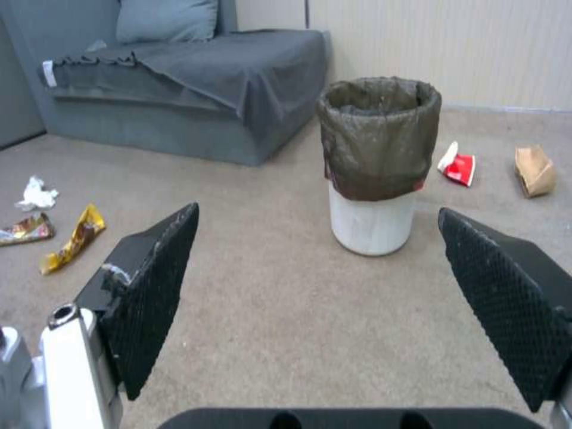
From the lens, pixel [411, 31] is about 1.406 m away.
From the lens, pixel [127, 57] is about 1.131 m away.
From the lens, pixel [217, 178] is about 1.067 m away.
From the lens, pixel [449, 190] is about 0.871 m away.
From the lens, pixel [313, 204] is about 0.887 m away.
From the lens, pixel [105, 236] is about 0.849 m away.
Looking through the camera, pixel [301, 38] is about 1.260 m away.
